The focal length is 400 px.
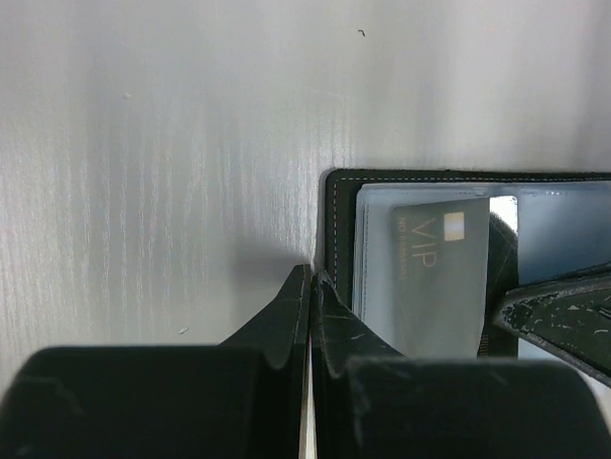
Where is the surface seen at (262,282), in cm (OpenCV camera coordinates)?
(-1.6, 2.0, 14.6)

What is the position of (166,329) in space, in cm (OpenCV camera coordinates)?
(-4.9, 3.5, 13.8)

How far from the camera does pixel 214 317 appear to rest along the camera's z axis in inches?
5.63

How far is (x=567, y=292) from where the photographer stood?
0.149 meters

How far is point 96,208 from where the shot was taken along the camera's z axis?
4.88 inches

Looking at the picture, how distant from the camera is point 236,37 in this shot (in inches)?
5.03

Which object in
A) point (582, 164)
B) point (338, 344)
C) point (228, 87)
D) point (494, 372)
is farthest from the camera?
point (582, 164)

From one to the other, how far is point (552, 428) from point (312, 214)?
0.397ft

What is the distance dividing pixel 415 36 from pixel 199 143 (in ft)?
0.298

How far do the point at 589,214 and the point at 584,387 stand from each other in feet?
0.626

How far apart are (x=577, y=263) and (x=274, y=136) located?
15.5 cm

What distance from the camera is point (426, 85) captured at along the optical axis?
15.3 centimetres

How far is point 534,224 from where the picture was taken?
0.569 ft

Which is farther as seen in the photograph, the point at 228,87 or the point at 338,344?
the point at 228,87

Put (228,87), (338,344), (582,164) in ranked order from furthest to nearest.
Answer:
(582,164)
(228,87)
(338,344)

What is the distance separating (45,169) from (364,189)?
10.5 cm

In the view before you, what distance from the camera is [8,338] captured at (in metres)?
0.123

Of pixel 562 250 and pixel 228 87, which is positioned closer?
pixel 228 87

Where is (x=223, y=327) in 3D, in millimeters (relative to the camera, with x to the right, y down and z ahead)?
(-30, 36, 145)

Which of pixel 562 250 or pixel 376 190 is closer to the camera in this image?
pixel 376 190

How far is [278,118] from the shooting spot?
137 millimetres

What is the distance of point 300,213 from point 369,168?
0.032 metres

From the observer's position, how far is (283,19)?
132 mm
